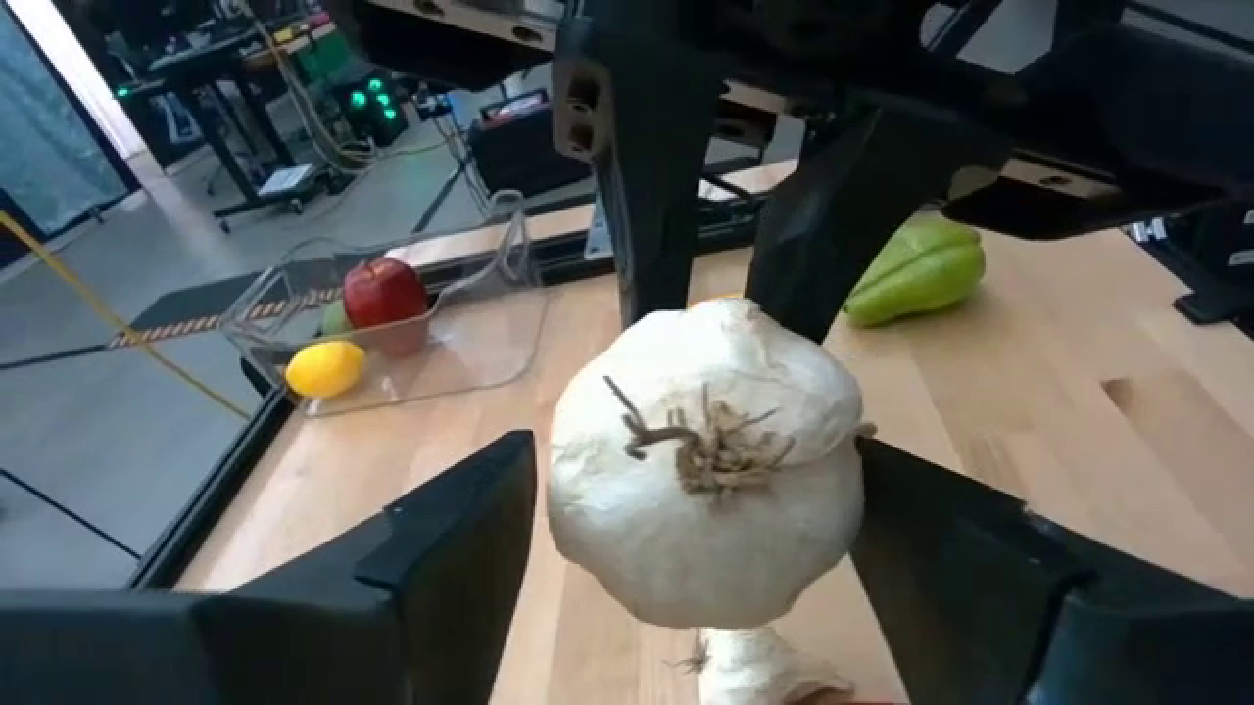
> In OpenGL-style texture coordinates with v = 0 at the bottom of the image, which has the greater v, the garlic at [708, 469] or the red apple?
the red apple
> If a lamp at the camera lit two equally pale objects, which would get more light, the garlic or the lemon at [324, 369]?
the garlic
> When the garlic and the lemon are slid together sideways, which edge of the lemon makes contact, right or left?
right
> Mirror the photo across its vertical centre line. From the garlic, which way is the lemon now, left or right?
right
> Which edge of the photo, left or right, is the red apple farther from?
right
